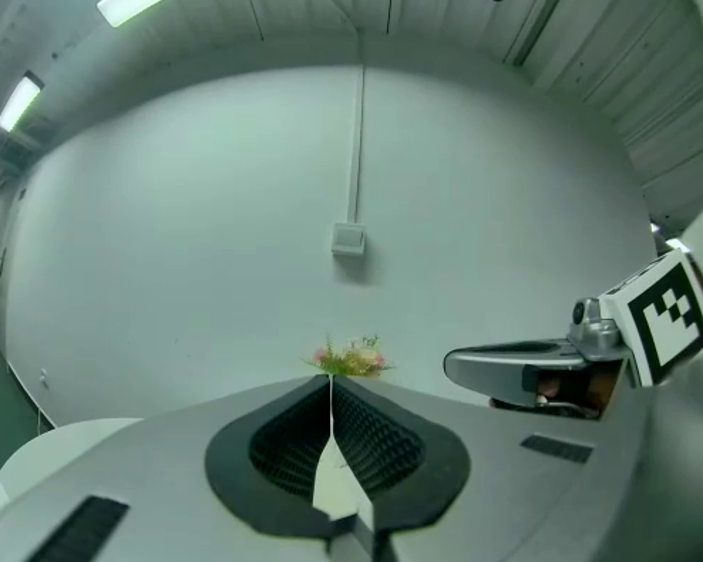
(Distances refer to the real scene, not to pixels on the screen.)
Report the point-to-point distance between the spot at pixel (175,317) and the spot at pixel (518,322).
1099 millimeters

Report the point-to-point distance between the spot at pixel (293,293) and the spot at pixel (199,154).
675 millimeters

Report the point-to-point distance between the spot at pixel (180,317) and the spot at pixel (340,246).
565 millimeters

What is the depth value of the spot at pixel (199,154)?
631 millimeters

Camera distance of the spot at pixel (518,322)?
598 millimeters

